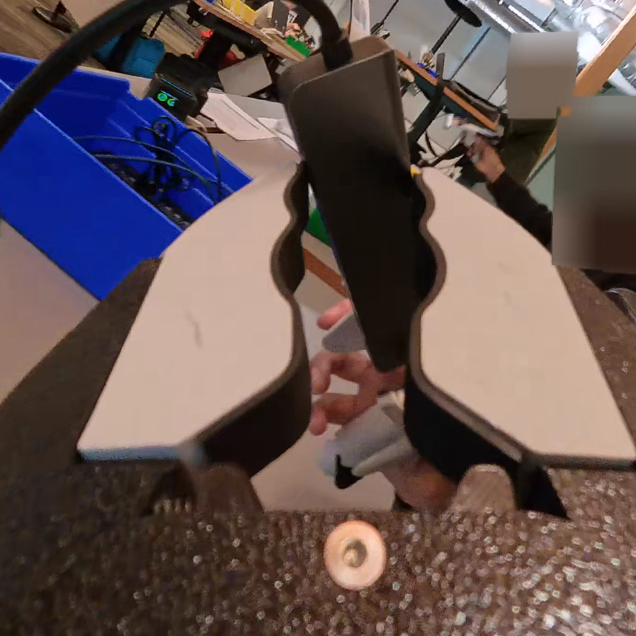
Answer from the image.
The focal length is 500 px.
the spot at pixel (626, 394) depth (from camera) (cm): 6.9
more distant: the spot at pixel (270, 506) or the spot at pixel (630, 420): spot at pixel (270, 506)
the spot at pixel (70, 360) observed depth (cm): 8.0
depth to the spot at pixel (490, 288) (cm): 8.5
the spot at pixel (488, 463) z-depth (cm): 6.9
line length the spot at pixel (70, 360) to the spot at pixel (568, 387) (cm): 7.2
the spot at pixel (568, 387) z distance from camera (cm): 7.0
